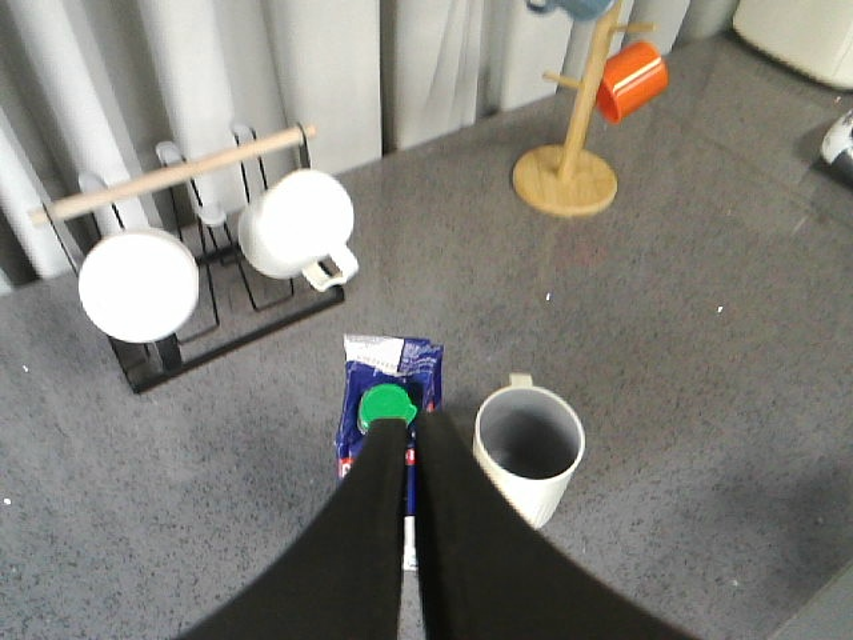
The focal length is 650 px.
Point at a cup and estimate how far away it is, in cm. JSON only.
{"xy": [635, 76], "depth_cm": 74.0}
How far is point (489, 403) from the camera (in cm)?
50.9
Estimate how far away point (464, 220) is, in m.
0.795
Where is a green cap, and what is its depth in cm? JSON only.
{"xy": [383, 400], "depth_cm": 39.5}
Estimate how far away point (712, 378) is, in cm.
64.6
